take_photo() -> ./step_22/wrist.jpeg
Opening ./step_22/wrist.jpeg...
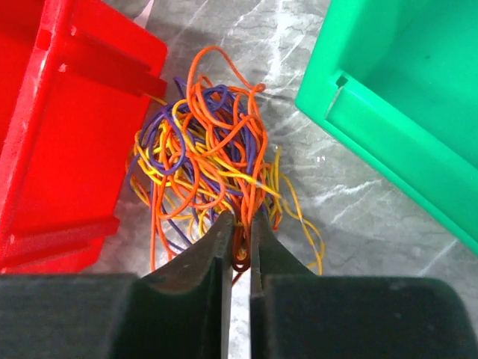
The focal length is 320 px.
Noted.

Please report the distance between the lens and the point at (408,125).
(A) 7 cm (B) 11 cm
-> (B)
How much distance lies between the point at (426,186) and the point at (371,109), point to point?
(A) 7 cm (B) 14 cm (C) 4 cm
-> (C)
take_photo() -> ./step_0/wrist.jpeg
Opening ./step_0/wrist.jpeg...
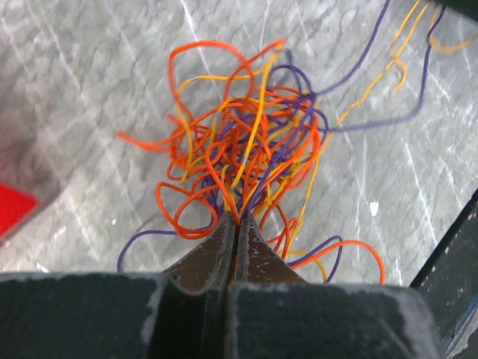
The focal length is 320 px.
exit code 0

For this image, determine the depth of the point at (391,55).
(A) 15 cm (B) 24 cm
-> (B)
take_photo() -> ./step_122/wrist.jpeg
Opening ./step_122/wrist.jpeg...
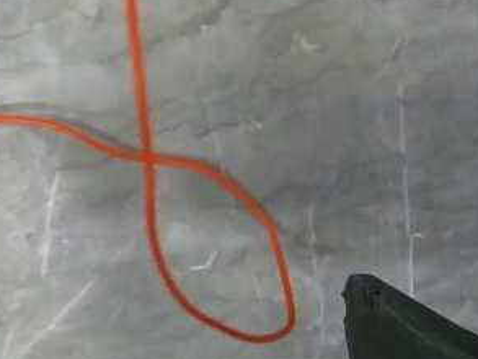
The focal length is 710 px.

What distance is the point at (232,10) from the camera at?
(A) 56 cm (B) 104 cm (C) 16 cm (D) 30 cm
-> (C)
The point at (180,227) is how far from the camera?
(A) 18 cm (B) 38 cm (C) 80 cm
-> (A)
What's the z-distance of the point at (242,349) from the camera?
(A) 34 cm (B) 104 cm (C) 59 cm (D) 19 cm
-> (D)
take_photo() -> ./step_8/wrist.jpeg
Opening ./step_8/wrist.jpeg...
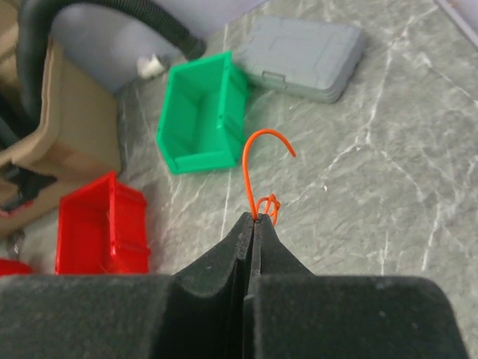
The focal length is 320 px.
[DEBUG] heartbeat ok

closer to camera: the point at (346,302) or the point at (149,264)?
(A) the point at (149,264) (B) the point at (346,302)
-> (B)
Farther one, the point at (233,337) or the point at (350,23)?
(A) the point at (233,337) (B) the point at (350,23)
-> (B)
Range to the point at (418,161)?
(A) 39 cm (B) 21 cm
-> (A)
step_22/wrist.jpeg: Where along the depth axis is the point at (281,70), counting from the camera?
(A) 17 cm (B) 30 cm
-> (A)
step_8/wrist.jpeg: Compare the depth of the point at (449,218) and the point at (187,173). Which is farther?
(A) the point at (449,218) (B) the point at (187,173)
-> (B)
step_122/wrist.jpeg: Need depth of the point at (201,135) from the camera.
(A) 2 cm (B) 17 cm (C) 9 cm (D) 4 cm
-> (B)
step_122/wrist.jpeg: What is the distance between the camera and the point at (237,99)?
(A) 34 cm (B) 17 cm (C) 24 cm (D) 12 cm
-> (B)
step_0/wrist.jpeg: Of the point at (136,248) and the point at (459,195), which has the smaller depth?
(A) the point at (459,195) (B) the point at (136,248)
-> (B)
